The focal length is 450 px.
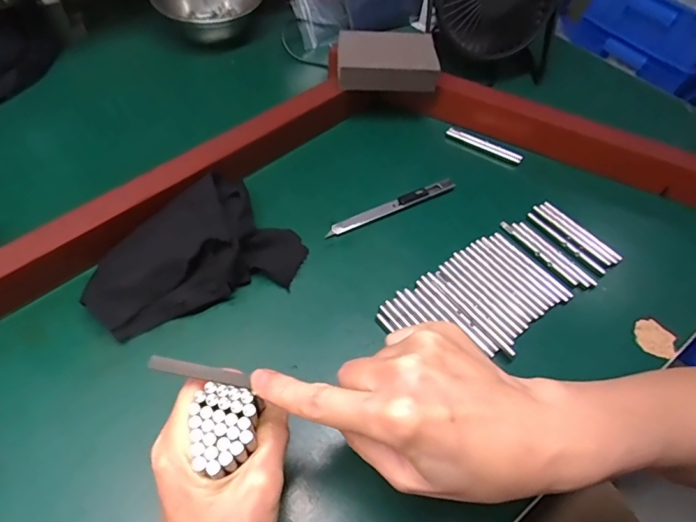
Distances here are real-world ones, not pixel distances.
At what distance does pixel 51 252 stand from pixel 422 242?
0.29 metres

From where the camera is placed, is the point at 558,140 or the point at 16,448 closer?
the point at 16,448

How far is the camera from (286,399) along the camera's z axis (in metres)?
0.21

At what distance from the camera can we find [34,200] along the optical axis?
501 mm

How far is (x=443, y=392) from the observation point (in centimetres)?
19.3

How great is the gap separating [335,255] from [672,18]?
3.646 feet

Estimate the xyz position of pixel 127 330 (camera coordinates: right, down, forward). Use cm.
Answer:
(-15.9, 5.0, 31.9)

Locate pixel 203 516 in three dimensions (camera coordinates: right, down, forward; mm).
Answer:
(-67, 117, 205)

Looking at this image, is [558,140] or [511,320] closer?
[511,320]

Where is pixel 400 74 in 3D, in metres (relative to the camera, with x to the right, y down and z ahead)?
(0.050, -0.180, 0.443)

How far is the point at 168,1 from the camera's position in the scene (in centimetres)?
53.4

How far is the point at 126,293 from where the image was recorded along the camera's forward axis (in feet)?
1.04

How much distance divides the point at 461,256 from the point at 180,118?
1.245 feet

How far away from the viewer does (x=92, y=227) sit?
0.35m

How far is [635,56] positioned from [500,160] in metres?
1.00

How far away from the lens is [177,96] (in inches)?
21.19

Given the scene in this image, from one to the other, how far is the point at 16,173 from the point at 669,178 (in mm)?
663

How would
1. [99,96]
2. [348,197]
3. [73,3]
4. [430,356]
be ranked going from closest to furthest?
[430,356]
[348,197]
[99,96]
[73,3]

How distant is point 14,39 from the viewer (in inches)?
18.80

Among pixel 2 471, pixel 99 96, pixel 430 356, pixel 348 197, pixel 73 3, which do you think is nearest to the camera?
pixel 430 356

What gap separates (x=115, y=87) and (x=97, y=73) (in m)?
0.03

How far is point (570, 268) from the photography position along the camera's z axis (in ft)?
1.26

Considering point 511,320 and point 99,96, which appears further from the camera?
point 99,96
